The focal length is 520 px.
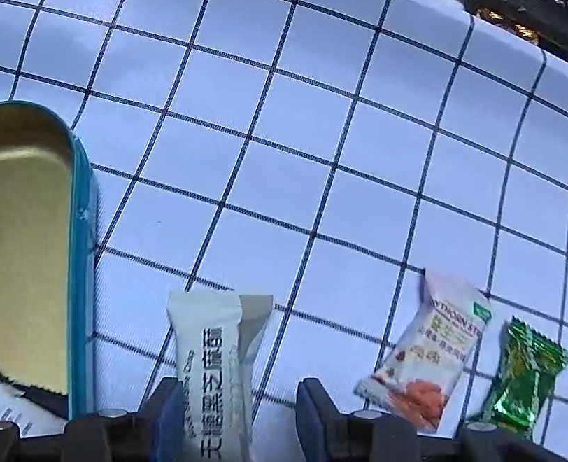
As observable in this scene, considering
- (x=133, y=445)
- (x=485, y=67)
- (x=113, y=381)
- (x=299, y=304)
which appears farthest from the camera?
(x=485, y=67)

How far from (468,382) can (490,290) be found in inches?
1.69

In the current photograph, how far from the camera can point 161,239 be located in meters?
0.22

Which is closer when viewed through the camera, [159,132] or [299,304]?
[299,304]

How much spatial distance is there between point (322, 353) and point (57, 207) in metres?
0.13

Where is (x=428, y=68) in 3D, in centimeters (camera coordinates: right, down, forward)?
(7.0, -7.8, 23.7)

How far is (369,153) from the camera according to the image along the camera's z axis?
238 millimetres

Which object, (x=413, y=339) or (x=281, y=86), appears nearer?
(x=413, y=339)

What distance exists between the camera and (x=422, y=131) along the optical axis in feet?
0.79

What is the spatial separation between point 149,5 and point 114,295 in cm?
14.2

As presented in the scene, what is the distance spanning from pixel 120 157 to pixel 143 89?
0.04 meters

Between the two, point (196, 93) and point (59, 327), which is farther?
point (196, 93)

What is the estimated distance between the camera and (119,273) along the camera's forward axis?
20.8 centimetres

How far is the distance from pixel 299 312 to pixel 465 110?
127 millimetres

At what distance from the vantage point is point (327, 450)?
0.323ft

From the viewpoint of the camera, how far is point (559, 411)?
0.20 m

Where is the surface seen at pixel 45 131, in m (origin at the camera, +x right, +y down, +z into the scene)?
(-0.106, -0.046, 0.214)

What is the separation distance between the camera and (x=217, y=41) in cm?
23.8

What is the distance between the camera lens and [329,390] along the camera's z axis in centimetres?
19.6

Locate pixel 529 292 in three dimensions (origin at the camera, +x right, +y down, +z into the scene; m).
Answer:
(0.114, 0.026, 0.221)

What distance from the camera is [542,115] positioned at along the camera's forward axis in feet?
0.78

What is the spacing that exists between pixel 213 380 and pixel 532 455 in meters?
0.12

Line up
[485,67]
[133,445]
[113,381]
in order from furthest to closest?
[485,67], [113,381], [133,445]
